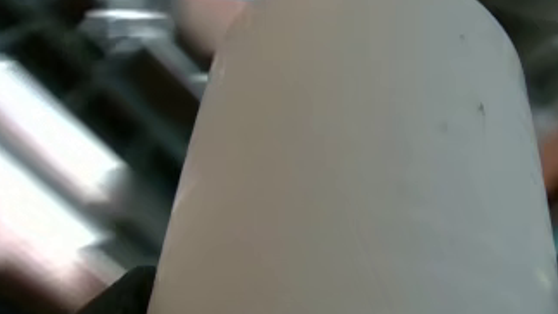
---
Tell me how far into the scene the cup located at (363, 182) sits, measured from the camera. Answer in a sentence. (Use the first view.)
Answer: Its depth is about 7.4 cm.
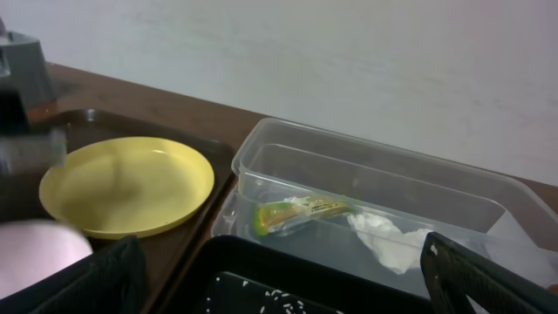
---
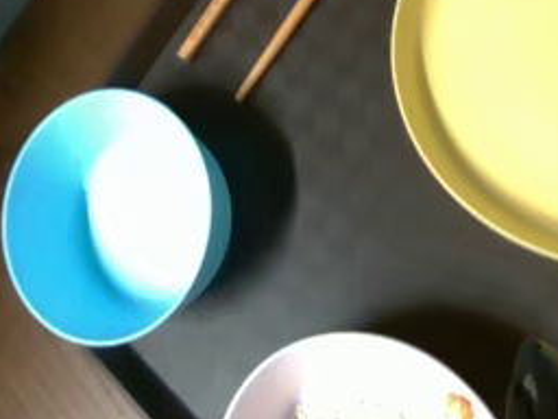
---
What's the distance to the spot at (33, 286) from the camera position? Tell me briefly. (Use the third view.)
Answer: 34.7 cm.
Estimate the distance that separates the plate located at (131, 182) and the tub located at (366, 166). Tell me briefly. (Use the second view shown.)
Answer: Roughly 30.0 cm in a straight line.
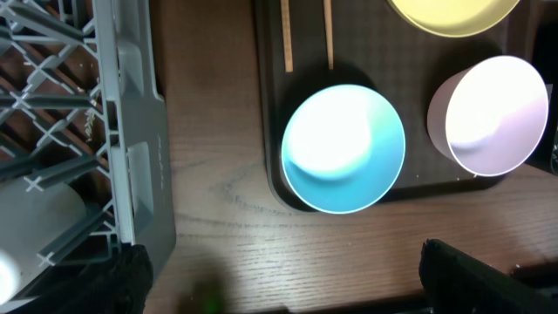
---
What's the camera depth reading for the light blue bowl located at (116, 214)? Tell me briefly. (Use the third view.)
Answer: 37.7 cm, roughly.
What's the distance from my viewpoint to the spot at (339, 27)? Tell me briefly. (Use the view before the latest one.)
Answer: Close to 34.1 cm.
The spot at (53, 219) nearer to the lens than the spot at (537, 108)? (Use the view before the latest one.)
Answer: no
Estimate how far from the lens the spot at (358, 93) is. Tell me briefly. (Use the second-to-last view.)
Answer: Roughly 33.5 cm from the viewpoint.
